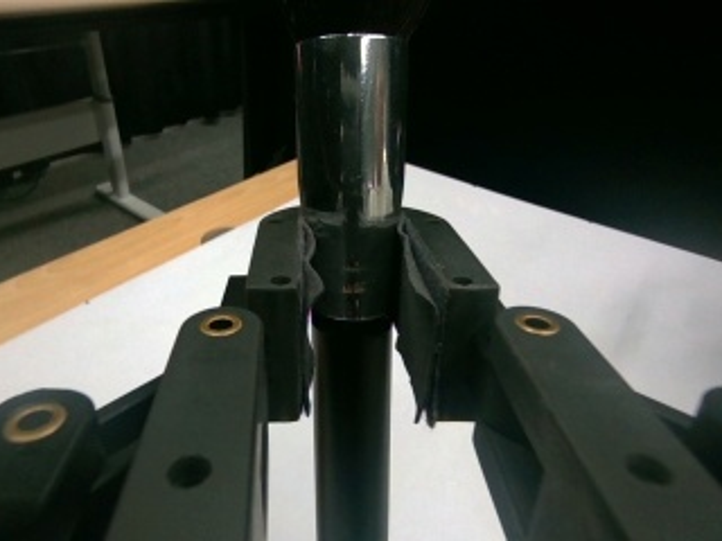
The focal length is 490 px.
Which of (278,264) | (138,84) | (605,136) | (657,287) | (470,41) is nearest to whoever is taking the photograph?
(278,264)

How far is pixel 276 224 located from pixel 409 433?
223 millimetres

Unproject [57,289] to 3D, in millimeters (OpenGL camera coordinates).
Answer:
(-244, -15, -372)

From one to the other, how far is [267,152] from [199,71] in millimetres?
1160

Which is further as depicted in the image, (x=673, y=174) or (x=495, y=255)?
(x=673, y=174)

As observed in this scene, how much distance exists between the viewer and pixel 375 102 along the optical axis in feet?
0.284

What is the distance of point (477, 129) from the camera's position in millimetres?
1027

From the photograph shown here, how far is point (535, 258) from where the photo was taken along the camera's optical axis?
0.462 meters

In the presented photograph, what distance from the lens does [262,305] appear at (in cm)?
7.4

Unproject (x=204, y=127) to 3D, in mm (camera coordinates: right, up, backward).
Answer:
(-838, 764, -2541)

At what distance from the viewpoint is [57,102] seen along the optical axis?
176.7 cm

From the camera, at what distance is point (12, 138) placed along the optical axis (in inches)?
56.66

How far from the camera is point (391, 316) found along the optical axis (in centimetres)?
9.9

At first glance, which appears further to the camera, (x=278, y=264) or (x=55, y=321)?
(x=55, y=321)

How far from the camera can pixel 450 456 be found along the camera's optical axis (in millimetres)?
275

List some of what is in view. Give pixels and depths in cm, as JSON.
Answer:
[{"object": "brush", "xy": [350, 201], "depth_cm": 8.6}]

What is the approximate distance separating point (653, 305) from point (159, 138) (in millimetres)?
2419

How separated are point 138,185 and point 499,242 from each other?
180.7cm
